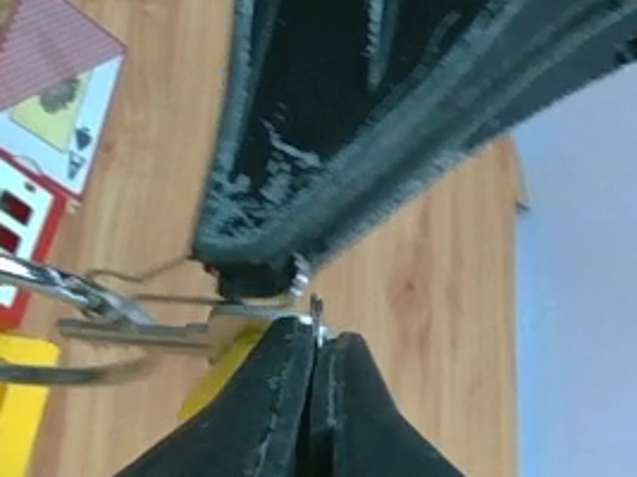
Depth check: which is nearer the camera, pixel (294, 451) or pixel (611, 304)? Between pixel (294, 451) and pixel (611, 304), the one that comes first in depth is pixel (294, 451).
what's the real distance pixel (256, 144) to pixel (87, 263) Pixel (87, 263) lies at a distance from pixel (256, 144) of about 35.2 centimeters.
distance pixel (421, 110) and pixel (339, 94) The direct distance between pixel (421, 110) and pixel (339, 94) works out to 1.3 centimeters.
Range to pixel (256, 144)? The z-distance from the camera to pixel (256, 144) is 15.8 centimeters.
